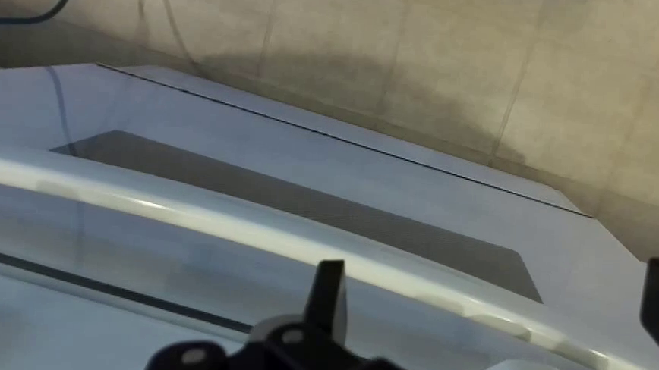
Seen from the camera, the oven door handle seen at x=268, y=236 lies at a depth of 28.5 cm.
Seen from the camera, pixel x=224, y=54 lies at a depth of 108.6 cm.
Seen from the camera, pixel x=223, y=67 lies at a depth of 109.1 cm.
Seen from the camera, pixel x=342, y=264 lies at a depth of 15.2 cm.
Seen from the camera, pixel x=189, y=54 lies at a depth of 109.5 cm.
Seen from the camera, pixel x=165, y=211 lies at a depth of 28.8 cm.
